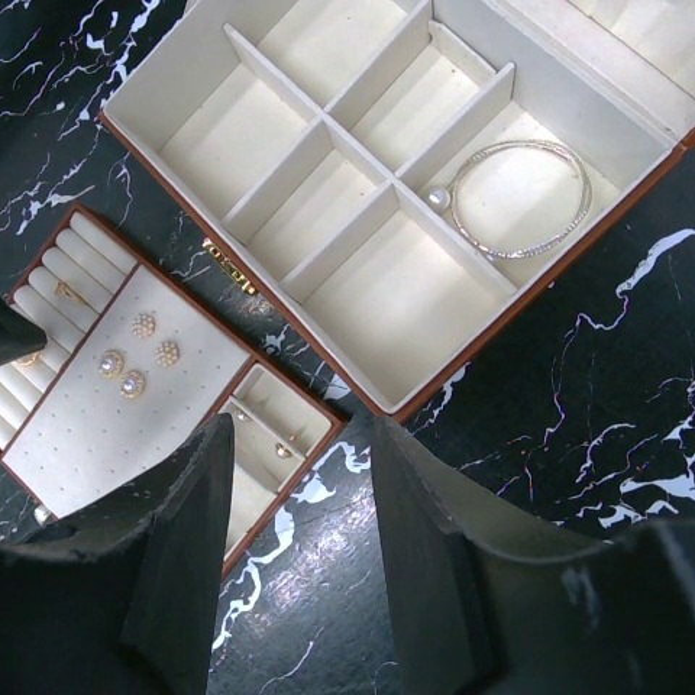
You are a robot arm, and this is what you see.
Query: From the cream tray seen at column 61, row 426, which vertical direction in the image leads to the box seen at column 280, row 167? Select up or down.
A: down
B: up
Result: B
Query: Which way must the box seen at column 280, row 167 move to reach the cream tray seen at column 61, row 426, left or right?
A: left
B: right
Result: A
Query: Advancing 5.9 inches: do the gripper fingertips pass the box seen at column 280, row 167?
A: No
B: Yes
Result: A
